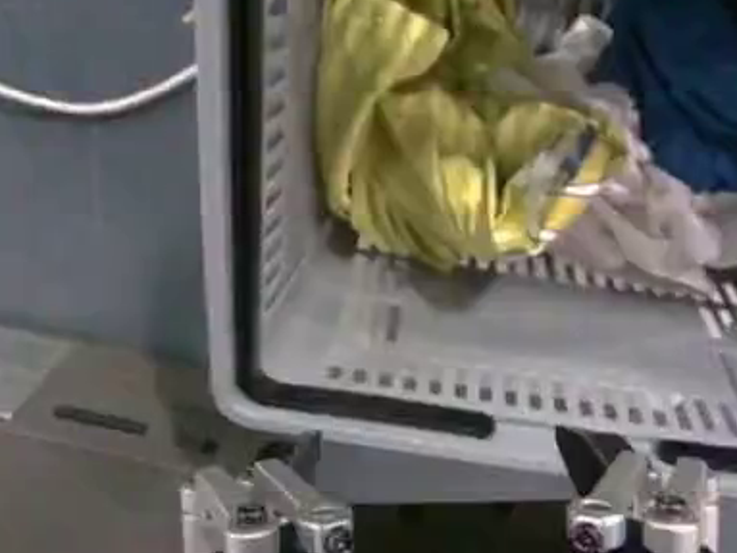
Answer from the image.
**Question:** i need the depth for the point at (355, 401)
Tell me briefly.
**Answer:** Relative to the camera, the point at (355, 401) sits at a depth of 37.2 cm.

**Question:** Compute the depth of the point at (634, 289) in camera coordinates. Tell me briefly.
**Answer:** The distance from the camera to the point at (634, 289) is 48.6 cm.

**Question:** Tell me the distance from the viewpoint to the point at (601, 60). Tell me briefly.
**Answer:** The z-distance from the camera to the point at (601, 60) is 41.7 cm.

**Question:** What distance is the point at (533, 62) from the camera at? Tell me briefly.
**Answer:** The distance from the camera to the point at (533, 62) is 40.1 cm.

